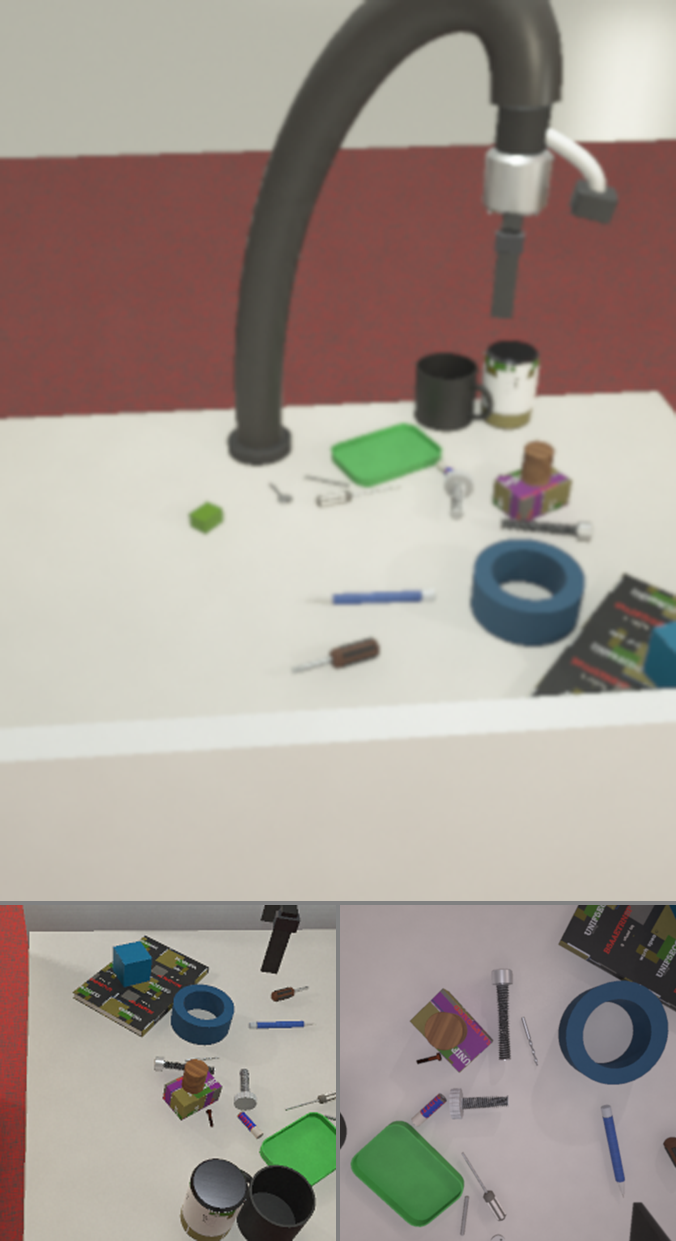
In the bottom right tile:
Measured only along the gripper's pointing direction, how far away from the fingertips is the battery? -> about 27.5 centimetres
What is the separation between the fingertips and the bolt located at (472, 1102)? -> about 26.7 centimetres
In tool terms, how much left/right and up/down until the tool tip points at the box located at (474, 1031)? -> 2.5 centimetres left; 5.9 centimetres up
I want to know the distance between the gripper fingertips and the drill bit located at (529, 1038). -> about 29.3 centimetres
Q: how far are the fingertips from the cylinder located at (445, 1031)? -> about 21.9 centimetres
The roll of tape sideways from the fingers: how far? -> 17.0 centimetres right
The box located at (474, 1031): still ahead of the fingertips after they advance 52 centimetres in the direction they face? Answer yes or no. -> no
